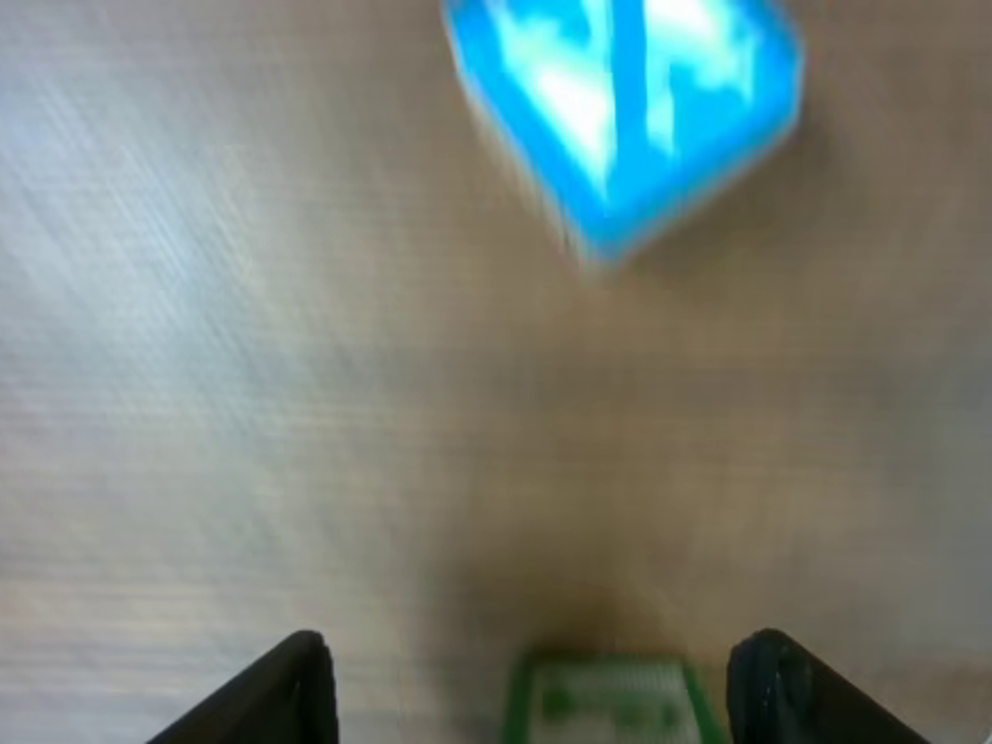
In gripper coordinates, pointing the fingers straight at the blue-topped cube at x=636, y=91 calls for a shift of 1.1 cm to the right and 6.8 cm up.
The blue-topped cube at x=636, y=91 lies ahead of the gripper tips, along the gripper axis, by 1.8 cm.
